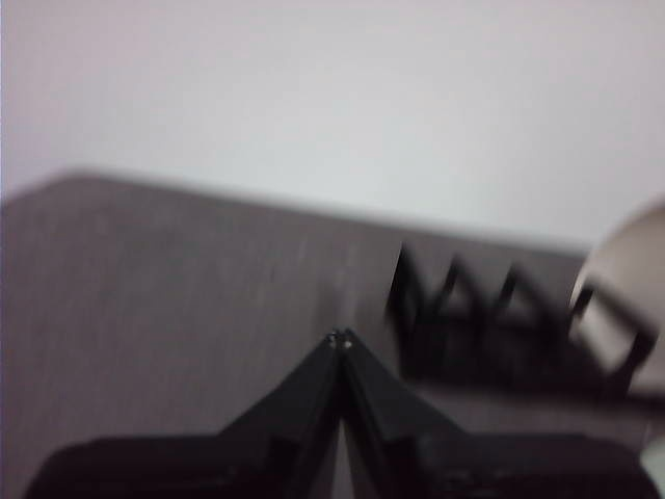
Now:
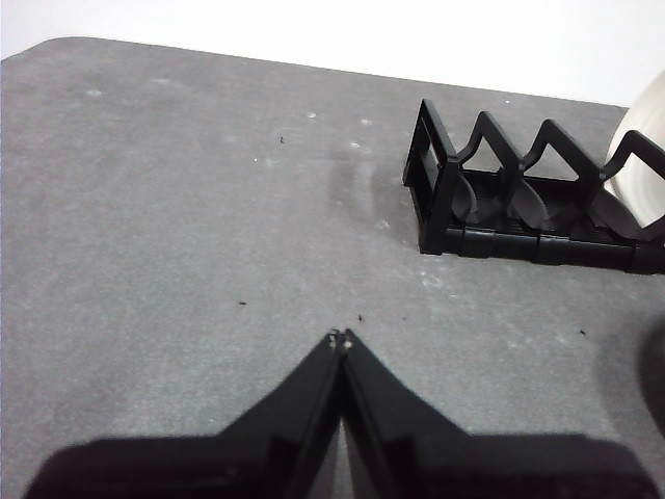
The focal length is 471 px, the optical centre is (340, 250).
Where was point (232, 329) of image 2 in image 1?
hidden
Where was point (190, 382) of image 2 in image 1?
out of view
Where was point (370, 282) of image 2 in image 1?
hidden
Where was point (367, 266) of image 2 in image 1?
hidden
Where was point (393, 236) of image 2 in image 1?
hidden
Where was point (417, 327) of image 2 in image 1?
hidden
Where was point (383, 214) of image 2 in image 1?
hidden
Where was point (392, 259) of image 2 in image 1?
hidden
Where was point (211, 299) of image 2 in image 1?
hidden
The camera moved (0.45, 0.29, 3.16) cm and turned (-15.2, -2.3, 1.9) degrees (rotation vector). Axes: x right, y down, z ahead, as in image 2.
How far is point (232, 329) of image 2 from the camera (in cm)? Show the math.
In image 1: hidden, so can't triangulate
Depth ~ 26.7 cm
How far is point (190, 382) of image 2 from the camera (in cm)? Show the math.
In image 1: out of view, so can't triangulate
Depth ~ 23.7 cm
